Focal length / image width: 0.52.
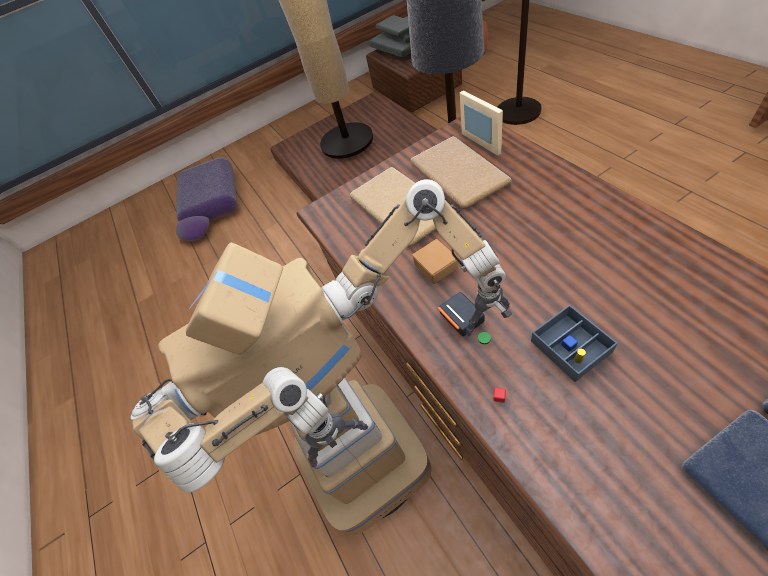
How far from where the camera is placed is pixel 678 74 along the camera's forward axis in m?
3.293

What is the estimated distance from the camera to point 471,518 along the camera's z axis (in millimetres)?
1781

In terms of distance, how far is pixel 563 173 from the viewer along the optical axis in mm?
1746

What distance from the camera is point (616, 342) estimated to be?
1210 mm

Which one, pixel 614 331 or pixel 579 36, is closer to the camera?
pixel 614 331

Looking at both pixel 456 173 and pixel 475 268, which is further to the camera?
pixel 456 173

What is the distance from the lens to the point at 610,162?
2870mm

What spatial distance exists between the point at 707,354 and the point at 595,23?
411.8cm

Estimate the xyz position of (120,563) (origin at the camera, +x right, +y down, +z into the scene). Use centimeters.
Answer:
(-125.9, 131.7, 195.8)

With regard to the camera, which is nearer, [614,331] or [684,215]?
[614,331]

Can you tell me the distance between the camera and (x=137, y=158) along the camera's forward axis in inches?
145.03

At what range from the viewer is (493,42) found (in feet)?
13.753

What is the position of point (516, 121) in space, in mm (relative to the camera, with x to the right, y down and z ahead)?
(1068, -1342, 3303)

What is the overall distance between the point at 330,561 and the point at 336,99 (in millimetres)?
2792

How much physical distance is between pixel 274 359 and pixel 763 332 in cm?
139.4

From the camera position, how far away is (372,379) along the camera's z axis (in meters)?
2.259

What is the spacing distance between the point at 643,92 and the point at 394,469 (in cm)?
341.7

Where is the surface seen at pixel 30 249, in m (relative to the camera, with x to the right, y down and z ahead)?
(-3.156, -0.344, 3.657)

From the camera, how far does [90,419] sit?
247.2 centimetres

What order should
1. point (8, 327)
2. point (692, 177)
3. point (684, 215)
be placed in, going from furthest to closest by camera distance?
point (8, 327) > point (692, 177) > point (684, 215)

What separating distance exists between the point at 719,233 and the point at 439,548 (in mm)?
2303

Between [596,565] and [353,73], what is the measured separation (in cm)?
448.4

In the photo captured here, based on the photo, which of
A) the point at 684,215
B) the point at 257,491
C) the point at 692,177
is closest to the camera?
the point at 257,491
